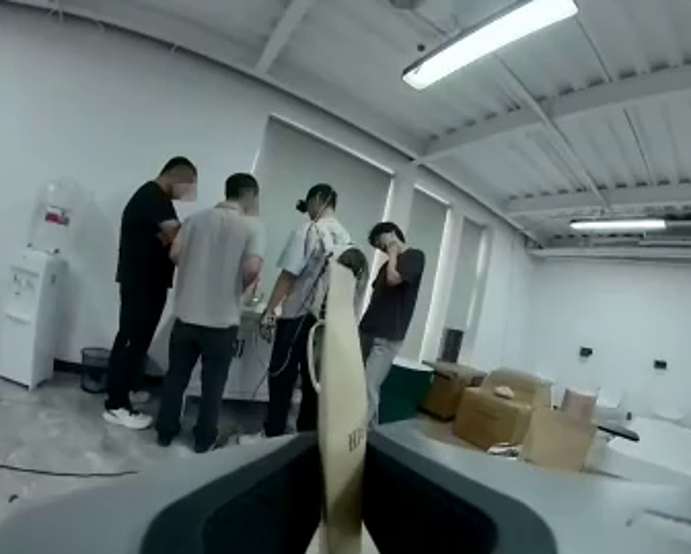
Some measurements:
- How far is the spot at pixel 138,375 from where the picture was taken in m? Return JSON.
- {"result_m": 1.89}
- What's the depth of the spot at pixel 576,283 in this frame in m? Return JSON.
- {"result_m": 4.23}
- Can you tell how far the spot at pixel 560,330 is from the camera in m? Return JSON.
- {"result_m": 4.31}
